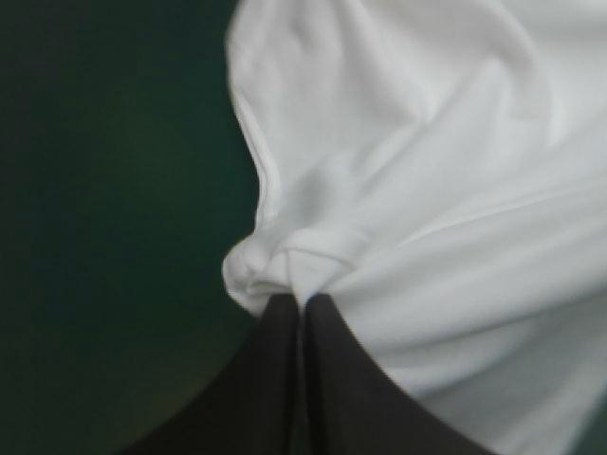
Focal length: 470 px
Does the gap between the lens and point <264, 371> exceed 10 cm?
No.
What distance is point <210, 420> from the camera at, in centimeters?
6.6
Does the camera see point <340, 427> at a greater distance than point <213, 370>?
No.
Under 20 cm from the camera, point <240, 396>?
Yes.
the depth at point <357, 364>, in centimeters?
8.3
